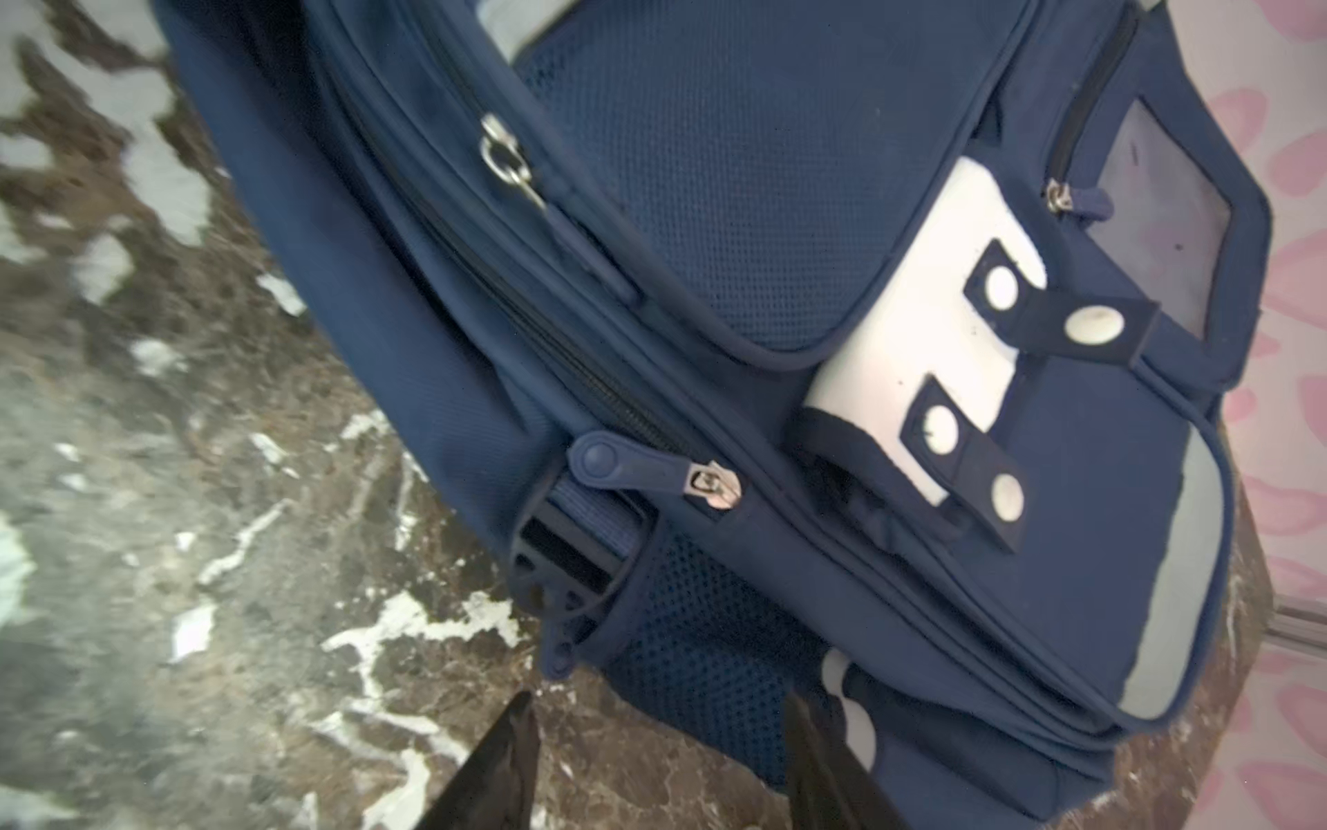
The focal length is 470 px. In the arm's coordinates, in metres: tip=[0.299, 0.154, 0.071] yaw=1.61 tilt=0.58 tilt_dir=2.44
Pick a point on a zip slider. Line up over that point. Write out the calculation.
Zip slider: at (712, 485)
Going straight down, the gripper lands at: (611, 622)
Gap right in the image ≈ 0.025 m
Gap up in the image ≈ 0.032 m
Image right, in the arm's axes = (cos(yaw), sin(yaw)) = (cos(1.61), sin(1.61)) = (-0.039, 0.999)
Image up, in the arm's axes = (-sin(yaw), cos(yaw)) = (-0.999, -0.039)
Move = gap right * image right + gap up * image up = 0.025 * (-0.039, 0.999) + 0.032 * (-0.999, -0.039) = (-0.033, 0.024) m
New position = tip + move = (0.299, 0.154) + (-0.033, 0.024) = (0.266, 0.178) m
Distance to move = sqrt((-0.033)^2 + 0.024^2) = 0.041 m
Lined up already (within 0.02 m)? 0.041 >= 0.02, so no
